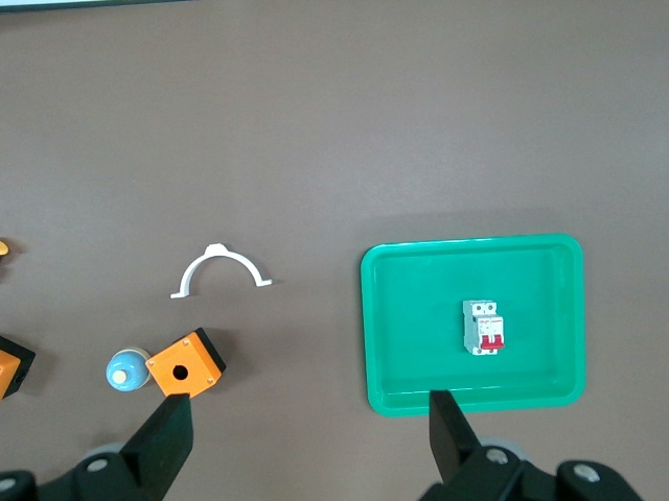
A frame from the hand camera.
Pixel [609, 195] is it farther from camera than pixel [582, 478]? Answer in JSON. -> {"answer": true}
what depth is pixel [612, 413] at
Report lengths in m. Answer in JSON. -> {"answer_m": 0.639}
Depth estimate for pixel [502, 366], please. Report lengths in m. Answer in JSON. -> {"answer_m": 0.633}
